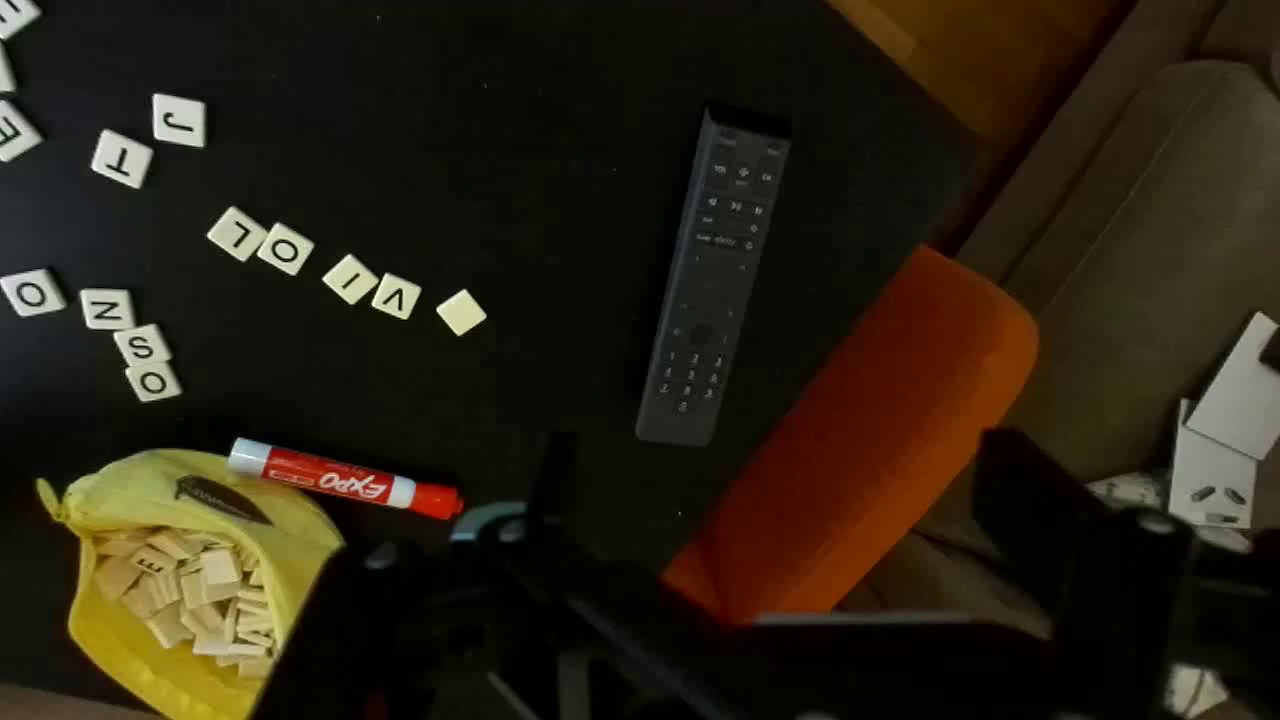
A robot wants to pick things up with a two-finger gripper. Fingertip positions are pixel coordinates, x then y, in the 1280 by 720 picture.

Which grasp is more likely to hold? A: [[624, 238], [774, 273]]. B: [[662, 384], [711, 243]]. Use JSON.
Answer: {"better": "A", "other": "too_narrow"}

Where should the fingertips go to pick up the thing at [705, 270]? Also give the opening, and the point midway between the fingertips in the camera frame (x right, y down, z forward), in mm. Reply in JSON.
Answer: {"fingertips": [[622, 318], [762, 262]], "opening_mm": 84, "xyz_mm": [26, -40, 402]}

